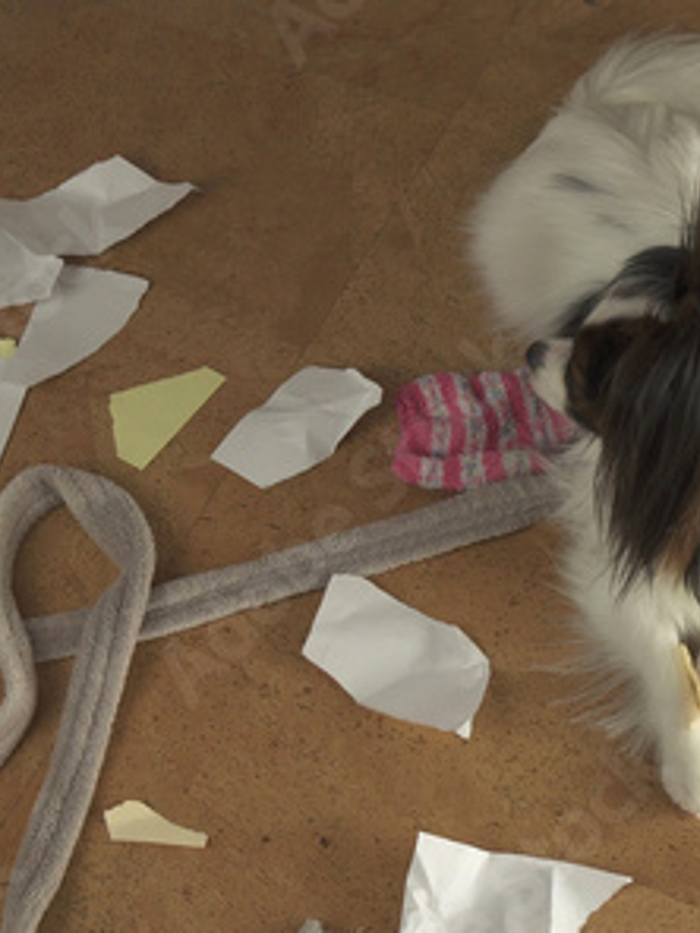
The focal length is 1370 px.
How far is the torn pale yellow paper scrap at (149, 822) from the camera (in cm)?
180.2
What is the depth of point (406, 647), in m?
1.879
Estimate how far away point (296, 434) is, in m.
2.043
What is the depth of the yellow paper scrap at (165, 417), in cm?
210.2
